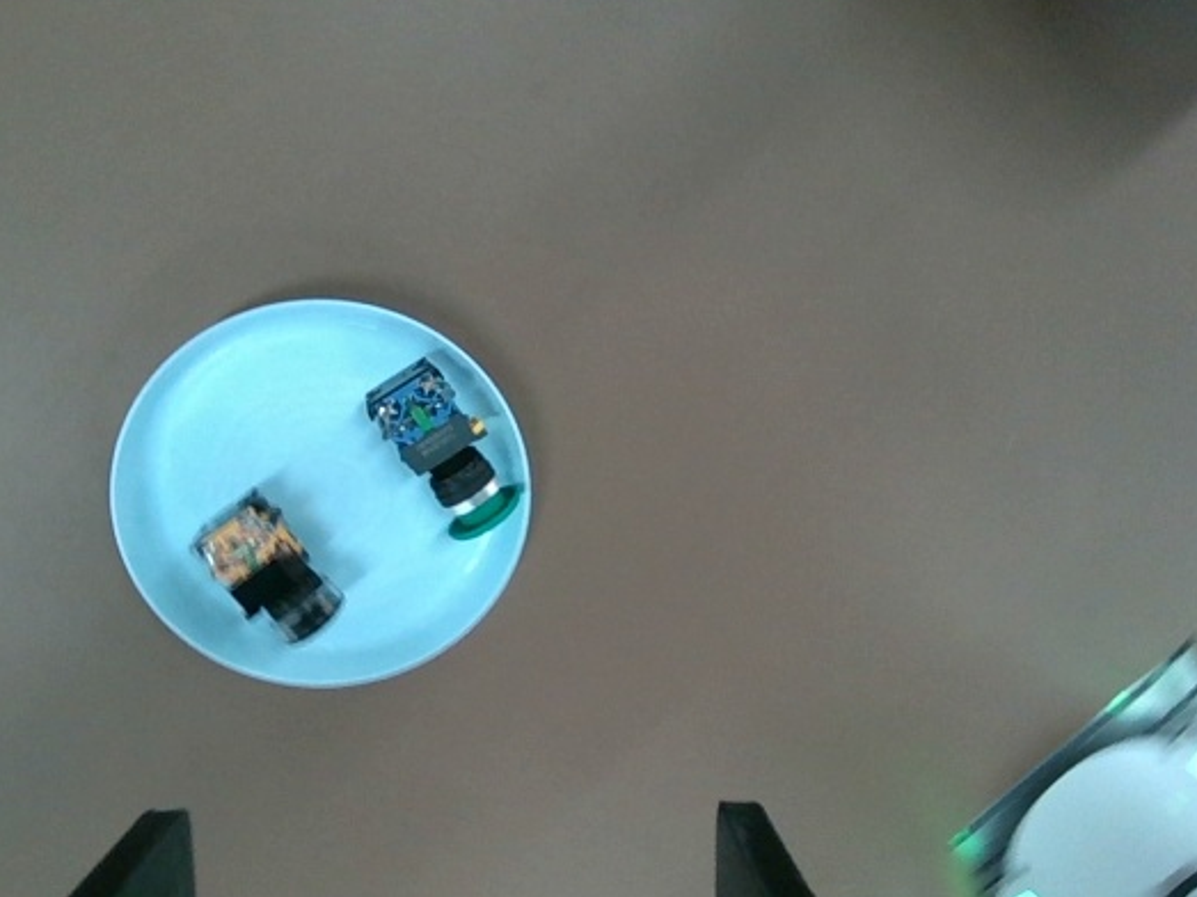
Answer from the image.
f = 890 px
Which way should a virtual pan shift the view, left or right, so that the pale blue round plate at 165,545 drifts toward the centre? left
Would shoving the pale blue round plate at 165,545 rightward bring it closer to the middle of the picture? yes
